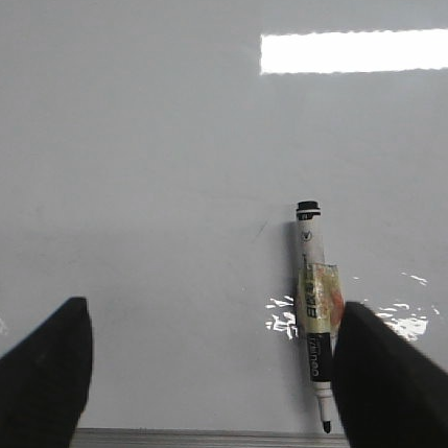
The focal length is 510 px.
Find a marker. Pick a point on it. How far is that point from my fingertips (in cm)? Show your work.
Where the fingertips would meet: at (213, 335), depth ~ 11.6 cm
Marker: at (312, 303), depth ~ 31.1 cm
Forward = object depth - fingertip depth = 31.1 - 11.6 = 19.5 cm
Right of the fingertips ~ 5.9 cm
Down from the fingertips ~ 3.6 cm
Total distance = sqrt(forward**2 + right**2 + down**2) = sqrt(19.5**2 + 5.9**2 + 3.6**2) = 20.7 cm
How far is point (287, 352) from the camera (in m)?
0.331
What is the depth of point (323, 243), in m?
0.323
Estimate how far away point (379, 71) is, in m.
0.366
